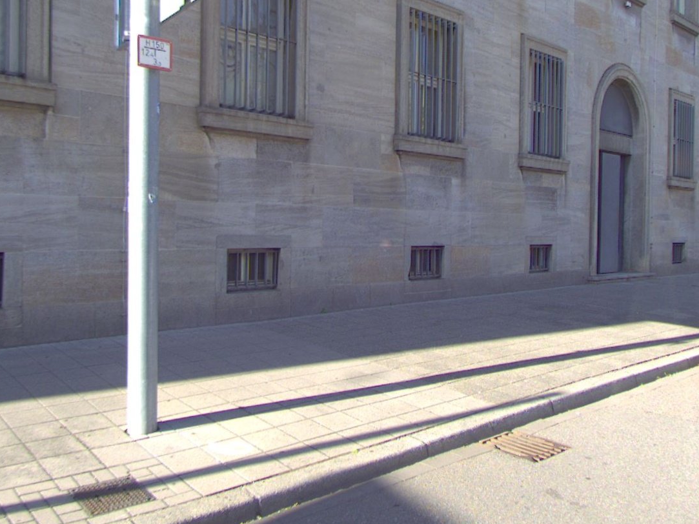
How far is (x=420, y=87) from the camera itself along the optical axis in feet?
33.5

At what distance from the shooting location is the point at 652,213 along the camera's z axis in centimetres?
1566

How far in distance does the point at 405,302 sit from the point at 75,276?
16.3 ft

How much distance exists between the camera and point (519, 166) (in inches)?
471

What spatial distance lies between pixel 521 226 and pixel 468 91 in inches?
109

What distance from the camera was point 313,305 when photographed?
8.83 m

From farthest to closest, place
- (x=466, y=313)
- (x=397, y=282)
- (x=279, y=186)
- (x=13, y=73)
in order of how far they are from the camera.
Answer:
(x=397, y=282), (x=466, y=313), (x=279, y=186), (x=13, y=73)

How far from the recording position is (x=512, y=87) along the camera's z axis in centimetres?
1172

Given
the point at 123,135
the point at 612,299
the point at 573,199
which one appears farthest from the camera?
the point at 573,199

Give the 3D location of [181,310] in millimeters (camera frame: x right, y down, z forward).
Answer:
(-1959, 540, 7460)

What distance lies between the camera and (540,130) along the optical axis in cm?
1301

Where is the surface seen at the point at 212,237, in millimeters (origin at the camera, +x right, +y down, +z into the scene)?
(-1667, -284, 7732)

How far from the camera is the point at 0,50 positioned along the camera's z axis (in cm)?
626

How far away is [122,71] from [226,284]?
8.80 ft

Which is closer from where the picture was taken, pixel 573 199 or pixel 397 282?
pixel 397 282

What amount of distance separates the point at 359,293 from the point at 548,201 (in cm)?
531

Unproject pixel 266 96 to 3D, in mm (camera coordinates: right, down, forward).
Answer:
(-1105, -2127, 8416)

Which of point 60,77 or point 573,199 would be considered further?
point 573,199

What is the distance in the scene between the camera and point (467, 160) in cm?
1091

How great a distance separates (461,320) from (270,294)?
2.56m

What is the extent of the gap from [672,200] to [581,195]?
4565 millimetres

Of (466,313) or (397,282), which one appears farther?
(397,282)

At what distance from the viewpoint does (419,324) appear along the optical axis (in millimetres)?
8201
